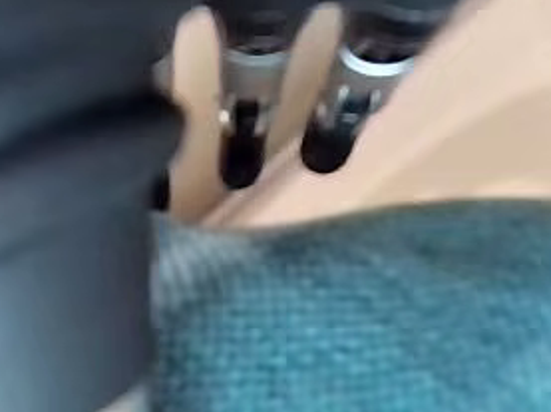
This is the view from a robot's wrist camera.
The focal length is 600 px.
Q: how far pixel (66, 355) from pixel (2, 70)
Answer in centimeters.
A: 2.1 cm.
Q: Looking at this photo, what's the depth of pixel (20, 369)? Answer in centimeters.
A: 4.2 cm.
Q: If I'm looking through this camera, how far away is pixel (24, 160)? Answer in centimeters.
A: 4.1 cm.
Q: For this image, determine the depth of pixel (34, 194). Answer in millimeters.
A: 40 mm.
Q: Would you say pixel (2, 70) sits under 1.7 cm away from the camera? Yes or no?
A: No.
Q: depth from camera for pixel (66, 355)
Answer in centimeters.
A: 4.4 cm.
